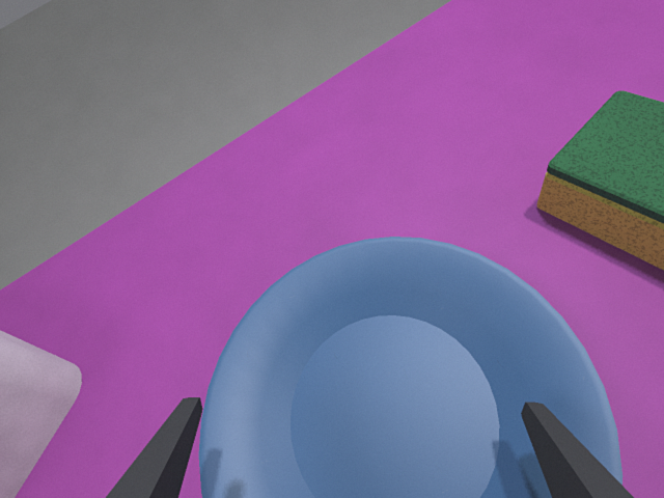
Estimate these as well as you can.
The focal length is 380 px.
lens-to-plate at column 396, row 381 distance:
17 centimeters.
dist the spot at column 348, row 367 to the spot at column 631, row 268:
13 centimeters.
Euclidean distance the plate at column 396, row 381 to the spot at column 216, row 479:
8 centimeters.
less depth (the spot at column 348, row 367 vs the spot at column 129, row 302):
The spot at column 348, row 367.
